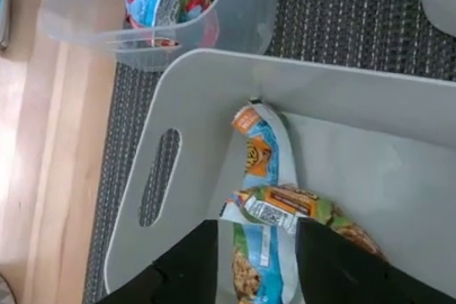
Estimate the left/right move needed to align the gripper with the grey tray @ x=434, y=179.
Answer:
Just about 110 millimetres right.
